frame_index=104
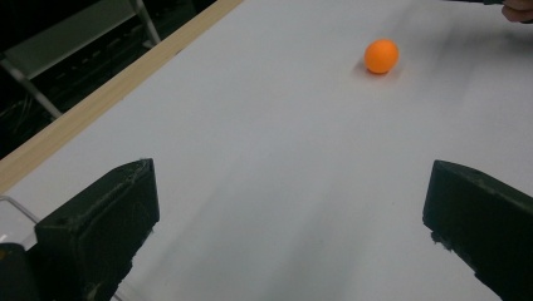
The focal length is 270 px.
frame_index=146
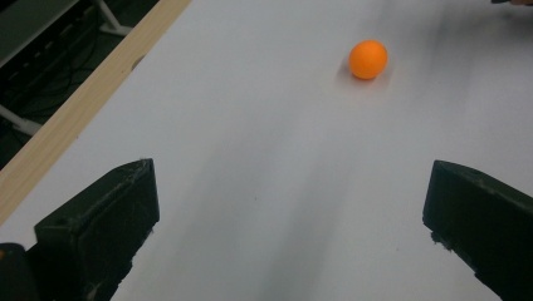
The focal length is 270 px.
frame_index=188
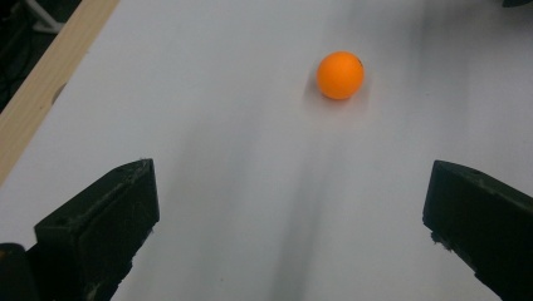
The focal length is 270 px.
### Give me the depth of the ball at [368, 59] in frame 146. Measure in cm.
28.2 centimeters.

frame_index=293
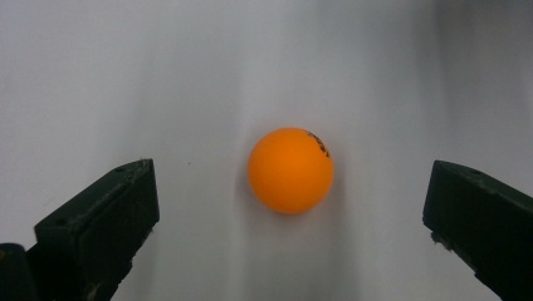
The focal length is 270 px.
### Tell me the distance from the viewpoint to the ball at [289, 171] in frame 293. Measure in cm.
11.5 centimeters.

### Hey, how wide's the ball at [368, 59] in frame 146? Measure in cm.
4.1 centimeters.

